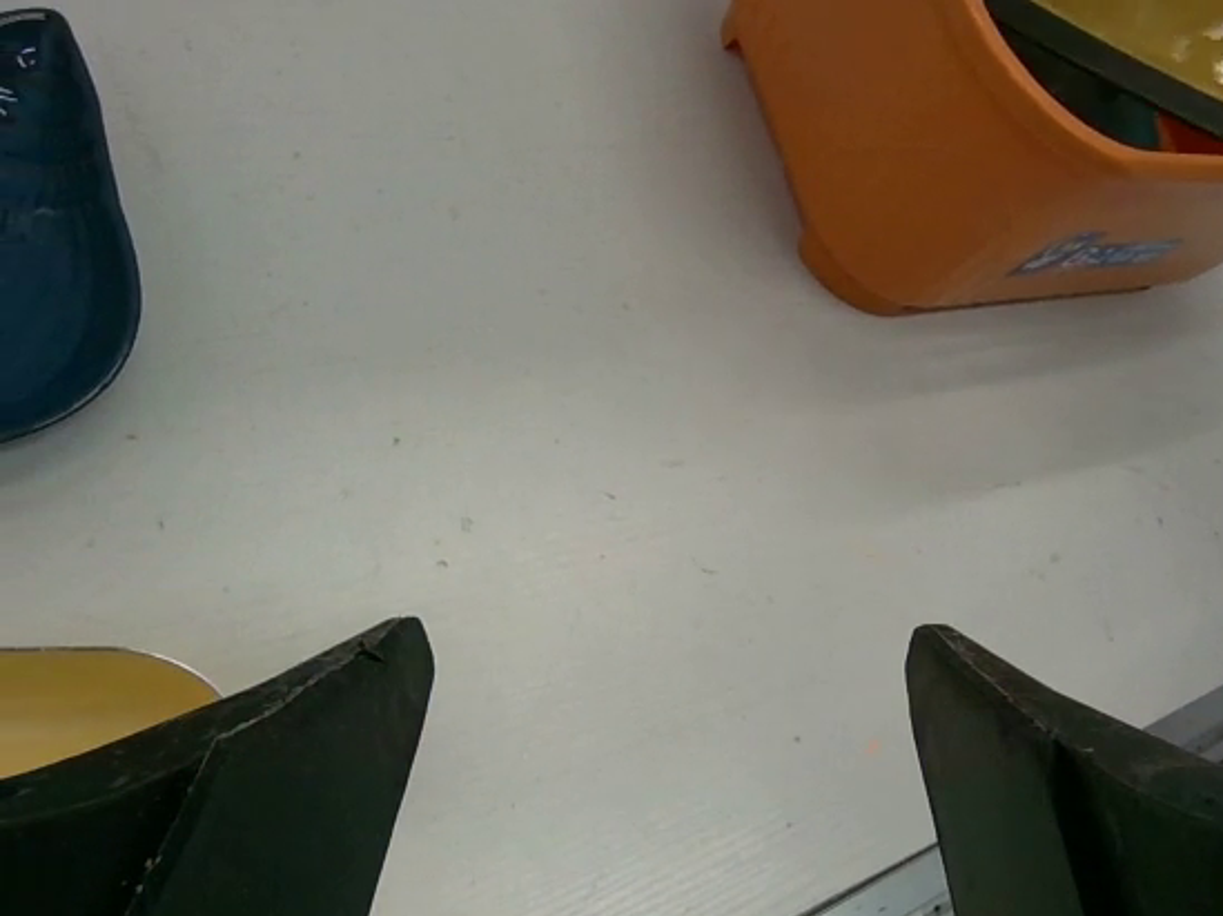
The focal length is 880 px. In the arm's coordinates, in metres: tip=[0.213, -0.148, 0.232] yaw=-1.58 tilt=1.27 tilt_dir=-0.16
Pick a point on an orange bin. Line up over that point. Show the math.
Orange bin: pixel (947, 188)
Where the gripper would land: (441, 765)
Offset right in the picture ≈ 0.170 m
Offset up in the picture ≈ 0.244 m
Picture right, in the arm's axes = (cos(yaw), sin(yaw)) = (cos(-1.58), sin(-1.58)) = (-0.009, -1.000)
Picture up, in the arm's axes = (-sin(yaw), cos(yaw)) = (1.000, -0.009)
Move = offset right · picture right + offset up · picture up = 0.170 · (-0.009, -1.000) + 0.244 · (1.000, -0.009) = (0.242, -0.172) m
Target = tip + move = (0.213, -0.148) + (0.242, -0.172) = (0.455, -0.320) m
Length of the move = √(0.242² + (-0.172)²) = 0.297 m
Lined up already (within 0.02 m)? 0.297 ≥ 0.02, so no
